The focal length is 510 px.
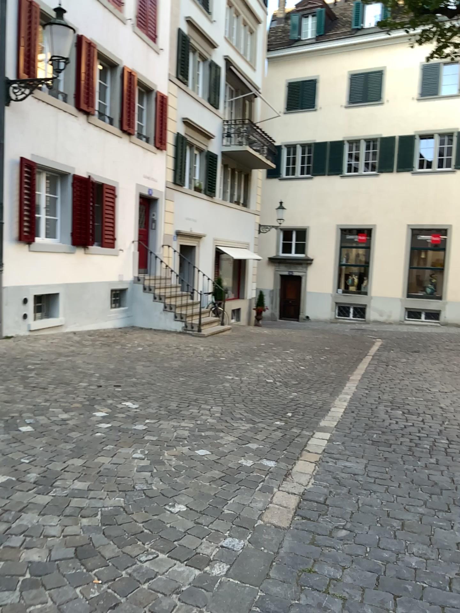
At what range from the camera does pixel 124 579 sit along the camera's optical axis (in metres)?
2.05

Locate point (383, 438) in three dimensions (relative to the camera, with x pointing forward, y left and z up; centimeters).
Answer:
(400, -120, -108)

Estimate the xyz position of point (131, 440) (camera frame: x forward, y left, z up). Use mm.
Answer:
(3619, 686, -994)

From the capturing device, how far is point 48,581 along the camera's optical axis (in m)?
1.99

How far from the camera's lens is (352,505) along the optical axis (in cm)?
285

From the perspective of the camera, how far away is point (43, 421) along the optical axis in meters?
3.88

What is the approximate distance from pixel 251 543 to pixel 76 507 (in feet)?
2.92

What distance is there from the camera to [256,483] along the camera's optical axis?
9.95 ft

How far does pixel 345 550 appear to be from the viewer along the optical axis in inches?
93.4

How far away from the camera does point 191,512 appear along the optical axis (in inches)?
103

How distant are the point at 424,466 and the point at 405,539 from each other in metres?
1.03

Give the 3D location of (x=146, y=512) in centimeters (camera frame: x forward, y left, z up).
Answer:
(256, 41, -106)

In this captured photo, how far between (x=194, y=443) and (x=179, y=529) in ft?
4.02

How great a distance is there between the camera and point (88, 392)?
4.85 m

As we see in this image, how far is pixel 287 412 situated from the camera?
467cm
